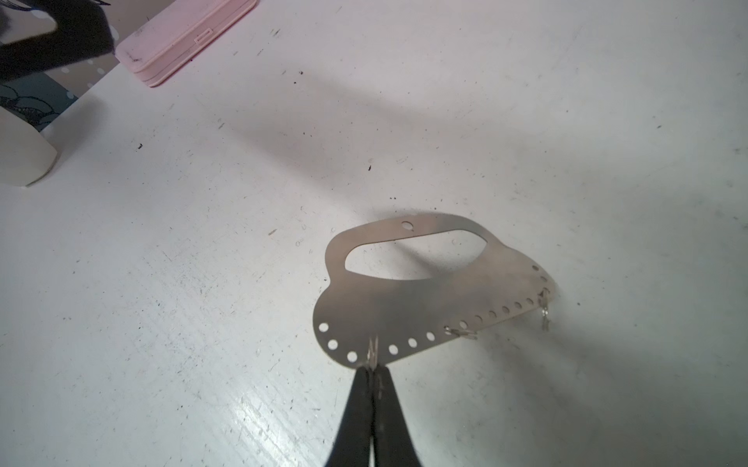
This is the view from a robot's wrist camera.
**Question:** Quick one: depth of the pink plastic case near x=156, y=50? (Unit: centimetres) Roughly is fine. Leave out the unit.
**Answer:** 35

